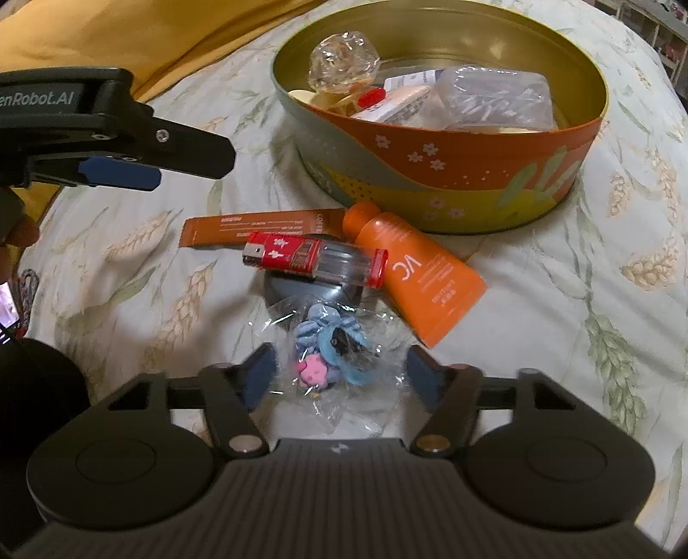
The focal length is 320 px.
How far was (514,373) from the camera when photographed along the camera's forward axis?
0.148 m

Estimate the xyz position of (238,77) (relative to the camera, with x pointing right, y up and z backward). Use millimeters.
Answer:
(-126, 248, -334)

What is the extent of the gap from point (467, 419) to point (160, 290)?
222 millimetres

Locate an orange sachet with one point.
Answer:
[257,225]

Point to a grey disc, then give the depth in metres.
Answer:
(301, 290), 0.174 metres

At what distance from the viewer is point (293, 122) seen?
0.198 m

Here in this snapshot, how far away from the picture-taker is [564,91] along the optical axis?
20.6 centimetres

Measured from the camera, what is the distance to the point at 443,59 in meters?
0.293

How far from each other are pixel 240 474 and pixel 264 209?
0.207m

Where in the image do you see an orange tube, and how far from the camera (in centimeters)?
(412, 271), 17.7 centimeters

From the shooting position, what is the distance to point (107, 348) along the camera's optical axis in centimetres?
19.6

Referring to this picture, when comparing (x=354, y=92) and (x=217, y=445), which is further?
(x=354, y=92)

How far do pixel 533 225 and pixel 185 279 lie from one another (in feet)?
0.810

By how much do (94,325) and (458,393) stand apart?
269 mm

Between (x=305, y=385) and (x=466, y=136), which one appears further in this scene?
(x=305, y=385)

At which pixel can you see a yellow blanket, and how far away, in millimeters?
[150, 38], 306 millimeters

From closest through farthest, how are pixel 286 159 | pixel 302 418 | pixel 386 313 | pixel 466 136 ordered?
pixel 466 136 → pixel 302 418 → pixel 386 313 → pixel 286 159

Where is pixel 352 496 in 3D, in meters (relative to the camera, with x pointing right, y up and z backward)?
(0.002, -0.036, -0.042)

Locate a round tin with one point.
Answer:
(451, 171)

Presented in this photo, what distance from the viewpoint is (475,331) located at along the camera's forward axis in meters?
0.165

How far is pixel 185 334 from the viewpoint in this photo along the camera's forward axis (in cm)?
19.3

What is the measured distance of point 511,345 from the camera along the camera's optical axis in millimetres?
156

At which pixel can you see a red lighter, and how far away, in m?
(314, 259), 0.172 m
